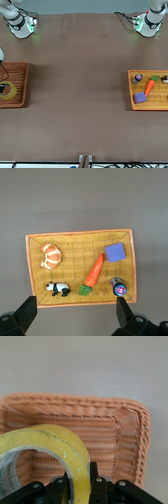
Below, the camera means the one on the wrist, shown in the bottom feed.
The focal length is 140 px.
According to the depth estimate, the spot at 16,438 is 11 centimeters from the camera.
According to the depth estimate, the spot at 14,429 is 24 centimeters from the camera.
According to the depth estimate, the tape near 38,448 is 11 centimeters from the camera.
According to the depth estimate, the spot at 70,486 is 12 centimeters from the camera.
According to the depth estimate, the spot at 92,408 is 22 centimeters from the camera.
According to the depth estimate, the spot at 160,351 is 26 centimeters from the camera.
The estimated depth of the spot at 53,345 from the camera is 25 centimeters.
